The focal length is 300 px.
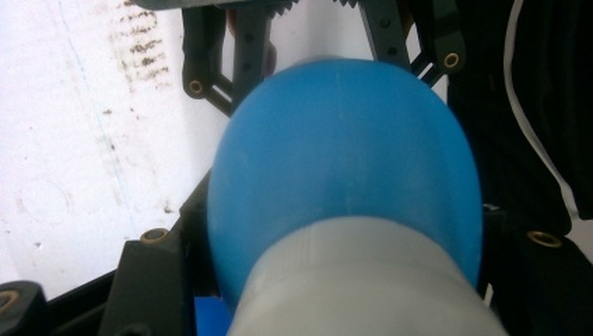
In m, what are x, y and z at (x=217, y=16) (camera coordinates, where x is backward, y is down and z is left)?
(-0.108, -0.054, 0.028)

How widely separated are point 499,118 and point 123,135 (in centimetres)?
38.8

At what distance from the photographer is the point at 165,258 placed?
74 millimetres

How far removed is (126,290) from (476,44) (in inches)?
14.87

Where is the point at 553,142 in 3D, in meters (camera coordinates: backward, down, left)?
(-0.315, -0.027, -0.268)

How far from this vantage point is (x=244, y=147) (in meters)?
0.083

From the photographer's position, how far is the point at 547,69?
0.282 m

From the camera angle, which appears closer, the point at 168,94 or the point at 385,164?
the point at 385,164

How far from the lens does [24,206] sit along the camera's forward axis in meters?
0.304

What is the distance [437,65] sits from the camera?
0.351 feet

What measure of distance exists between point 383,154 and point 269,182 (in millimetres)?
30

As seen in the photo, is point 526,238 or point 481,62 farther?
point 481,62

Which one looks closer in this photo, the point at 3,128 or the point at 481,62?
the point at 3,128

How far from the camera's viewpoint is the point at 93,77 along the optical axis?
10.19 inches

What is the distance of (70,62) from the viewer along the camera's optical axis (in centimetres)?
25.6

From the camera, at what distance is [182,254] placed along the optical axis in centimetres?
7.7

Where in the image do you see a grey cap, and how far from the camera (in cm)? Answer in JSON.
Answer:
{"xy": [364, 284], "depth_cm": 5.2}
